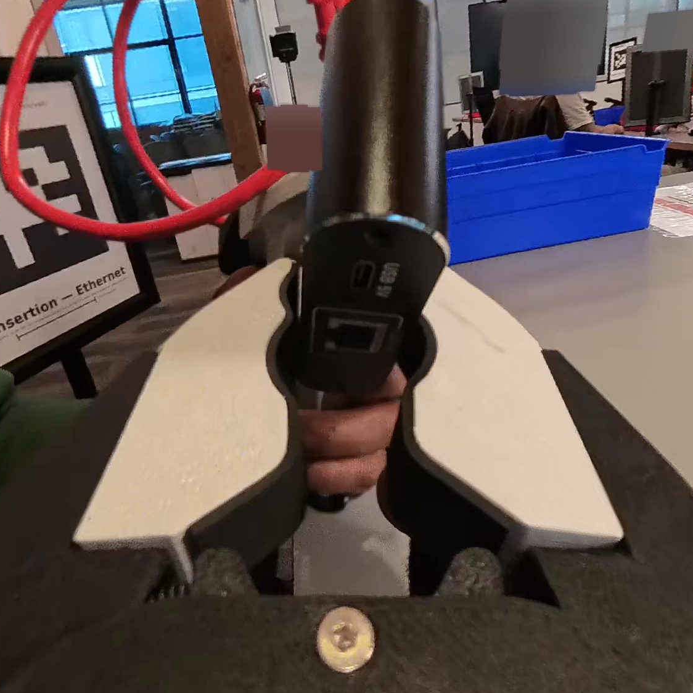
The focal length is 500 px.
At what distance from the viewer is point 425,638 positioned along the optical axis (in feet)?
0.174

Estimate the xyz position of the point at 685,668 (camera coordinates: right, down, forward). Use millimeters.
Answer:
(35, 32, 54)

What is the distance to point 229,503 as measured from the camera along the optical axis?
0.070 metres

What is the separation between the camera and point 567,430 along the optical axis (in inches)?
3.08

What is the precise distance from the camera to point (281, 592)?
250 millimetres

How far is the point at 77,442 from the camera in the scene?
0.079 metres

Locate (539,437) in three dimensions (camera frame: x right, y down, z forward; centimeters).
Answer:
(3.0, 1.3, 7.8)

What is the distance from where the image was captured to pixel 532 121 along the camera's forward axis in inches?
82.90

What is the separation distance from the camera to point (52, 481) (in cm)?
7.4

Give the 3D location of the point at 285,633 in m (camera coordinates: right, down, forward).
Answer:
(-0.006, 0.028, 0.054)

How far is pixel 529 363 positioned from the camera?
0.091 meters

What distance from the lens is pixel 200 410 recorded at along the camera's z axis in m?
0.083

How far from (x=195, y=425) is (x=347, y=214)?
0.042 m
